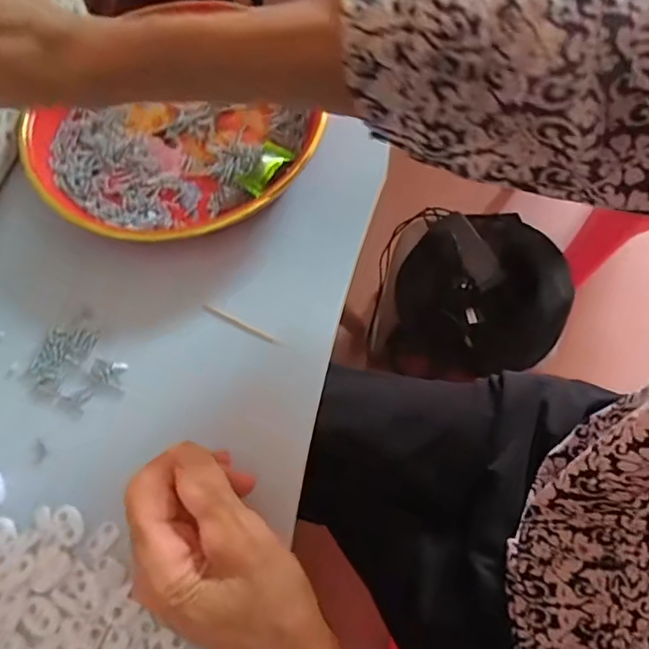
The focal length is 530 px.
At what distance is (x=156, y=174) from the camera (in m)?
0.391

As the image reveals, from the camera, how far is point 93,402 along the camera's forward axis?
1.065 ft

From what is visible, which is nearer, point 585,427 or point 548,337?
point 585,427

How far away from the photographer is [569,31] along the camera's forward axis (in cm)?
22.4

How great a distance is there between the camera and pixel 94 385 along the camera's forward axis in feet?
1.080

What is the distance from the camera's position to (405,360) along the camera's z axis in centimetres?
78.3

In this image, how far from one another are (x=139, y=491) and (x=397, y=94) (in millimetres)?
220

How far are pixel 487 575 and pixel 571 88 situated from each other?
1.058 ft

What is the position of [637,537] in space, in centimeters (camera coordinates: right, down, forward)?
(17.8, 12.1, 30.0)

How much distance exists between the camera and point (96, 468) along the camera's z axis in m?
0.307

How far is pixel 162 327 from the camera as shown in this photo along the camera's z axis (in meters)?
0.343

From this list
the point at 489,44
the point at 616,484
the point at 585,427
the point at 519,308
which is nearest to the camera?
the point at 489,44

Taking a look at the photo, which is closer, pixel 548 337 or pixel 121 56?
pixel 121 56

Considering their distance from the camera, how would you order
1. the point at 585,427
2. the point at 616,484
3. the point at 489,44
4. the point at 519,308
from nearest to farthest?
the point at 489,44 → the point at 616,484 → the point at 585,427 → the point at 519,308

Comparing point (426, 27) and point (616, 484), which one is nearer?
point (426, 27)

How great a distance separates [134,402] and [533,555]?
0.279 m

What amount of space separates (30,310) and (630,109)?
1.194ft

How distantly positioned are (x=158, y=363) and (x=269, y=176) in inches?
5.98

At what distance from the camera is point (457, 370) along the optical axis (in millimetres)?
759

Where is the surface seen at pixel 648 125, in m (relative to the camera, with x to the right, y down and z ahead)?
(0.144, -0.089, 0.234)

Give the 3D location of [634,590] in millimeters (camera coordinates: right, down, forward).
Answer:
(171, 147, 290)

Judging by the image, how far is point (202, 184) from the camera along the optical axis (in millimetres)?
385

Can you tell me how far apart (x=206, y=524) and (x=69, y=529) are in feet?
0.363
